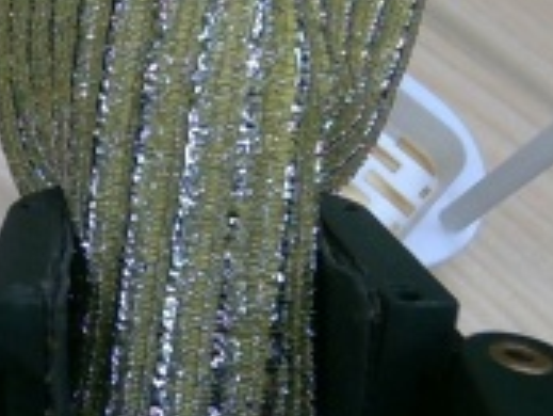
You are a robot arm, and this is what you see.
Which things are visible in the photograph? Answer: A striped, glittery fabric item, a white slotted plastic object, a pale rod and the black jaws of a gripper are visible.
Calculate the distance from pixel (516, 104) to the ribbed gold-and-silver scouring cloth at (212, 107). (Unit: millimetres) Answer: 208 millimeters
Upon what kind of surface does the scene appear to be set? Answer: A light wood-grain surface
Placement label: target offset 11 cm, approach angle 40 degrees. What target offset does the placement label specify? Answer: The placement label specifies a target offset of 11 cm.
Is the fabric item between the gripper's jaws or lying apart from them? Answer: Between the jaws
